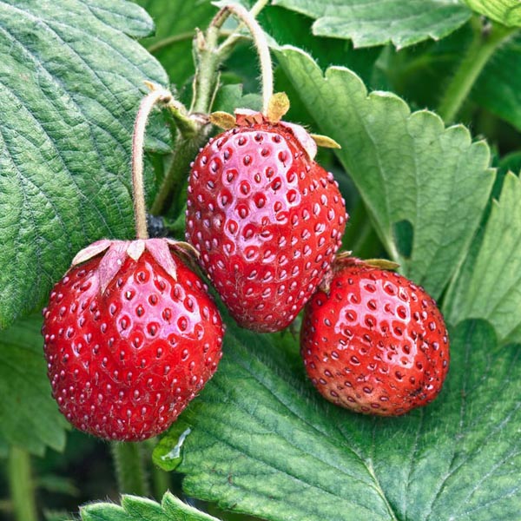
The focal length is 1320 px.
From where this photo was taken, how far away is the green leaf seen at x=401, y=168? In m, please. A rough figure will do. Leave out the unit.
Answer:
0.24
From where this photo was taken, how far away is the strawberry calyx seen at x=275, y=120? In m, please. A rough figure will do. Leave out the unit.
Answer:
0.21
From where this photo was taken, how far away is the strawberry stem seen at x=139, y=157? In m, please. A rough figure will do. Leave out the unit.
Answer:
0.21
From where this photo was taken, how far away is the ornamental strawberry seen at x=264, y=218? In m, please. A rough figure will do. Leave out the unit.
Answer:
0.20
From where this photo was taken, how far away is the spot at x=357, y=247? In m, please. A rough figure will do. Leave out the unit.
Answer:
0.28
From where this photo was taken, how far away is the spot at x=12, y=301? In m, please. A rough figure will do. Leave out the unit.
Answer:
0.21
